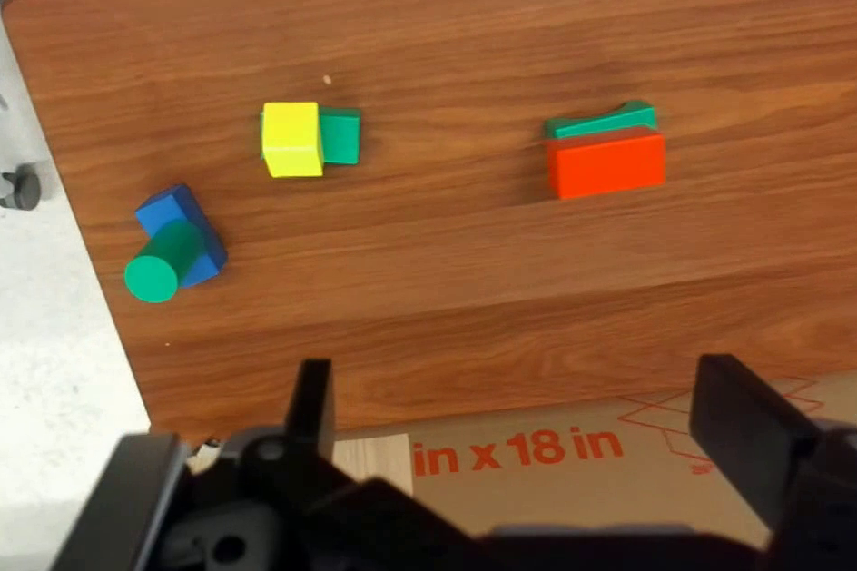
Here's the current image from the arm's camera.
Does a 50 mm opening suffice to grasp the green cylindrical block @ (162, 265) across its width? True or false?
True
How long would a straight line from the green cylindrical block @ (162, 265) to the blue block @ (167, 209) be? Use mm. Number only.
65
